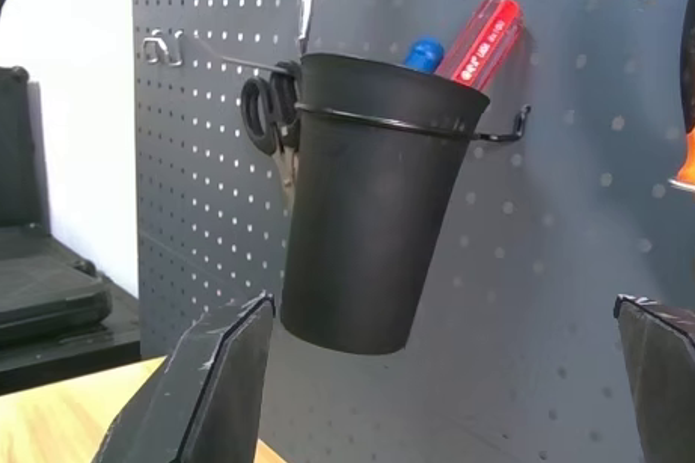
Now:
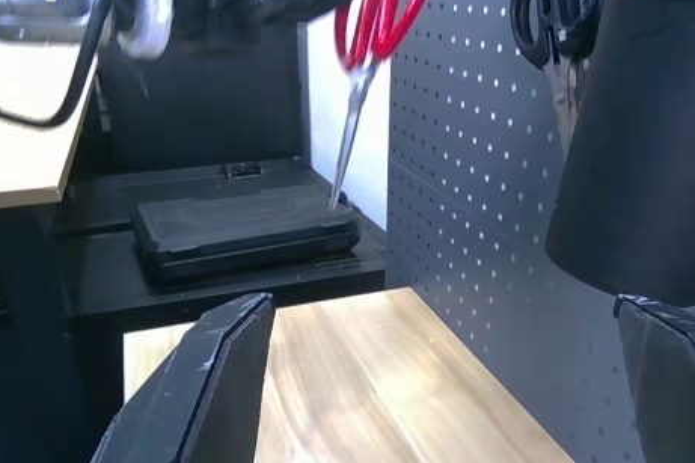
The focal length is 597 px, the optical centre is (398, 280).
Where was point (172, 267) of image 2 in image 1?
out of view
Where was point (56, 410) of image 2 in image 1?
out of view
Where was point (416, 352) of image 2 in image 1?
hidden
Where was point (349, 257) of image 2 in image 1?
[99, 330]
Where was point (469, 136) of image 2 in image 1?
[215, 210]
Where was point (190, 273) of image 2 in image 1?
out of view
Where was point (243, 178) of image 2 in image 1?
out of view
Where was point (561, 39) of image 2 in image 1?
[284, 134]
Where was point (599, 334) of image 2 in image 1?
[339, 382]
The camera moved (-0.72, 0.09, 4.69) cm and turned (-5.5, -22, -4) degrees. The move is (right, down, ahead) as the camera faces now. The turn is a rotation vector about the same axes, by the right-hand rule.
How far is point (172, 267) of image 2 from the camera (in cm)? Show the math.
In image 1: out of view, so can't triangulate
Depth by eye ≈ 85.3 cm
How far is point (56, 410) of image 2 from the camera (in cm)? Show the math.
In image 1: out of view, so can't triangulate
Depth by eye ≈ 65.0 cm
